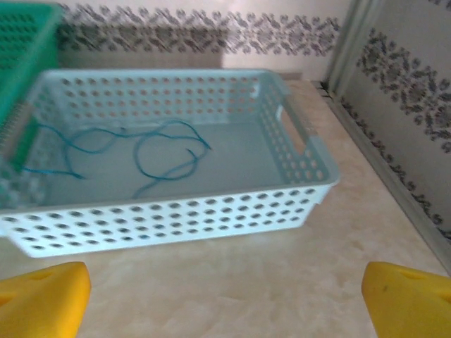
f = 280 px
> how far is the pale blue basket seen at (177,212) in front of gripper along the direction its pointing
4.9in
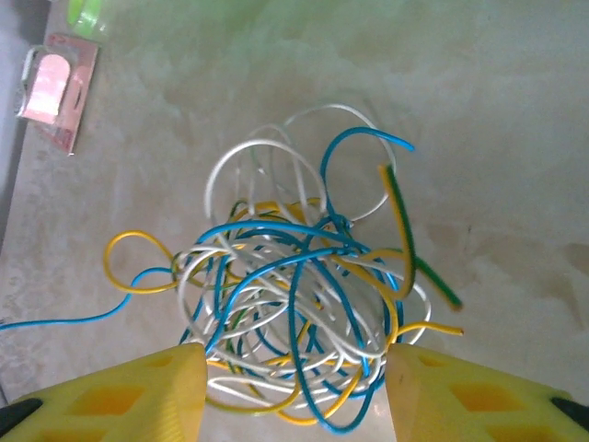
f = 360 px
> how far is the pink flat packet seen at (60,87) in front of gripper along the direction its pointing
10.4in
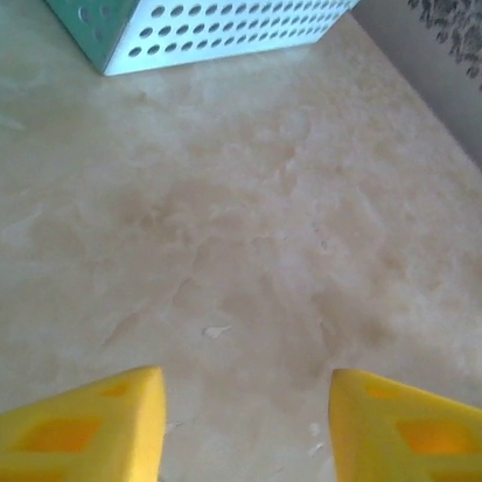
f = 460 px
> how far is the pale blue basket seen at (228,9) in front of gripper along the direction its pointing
10.0in
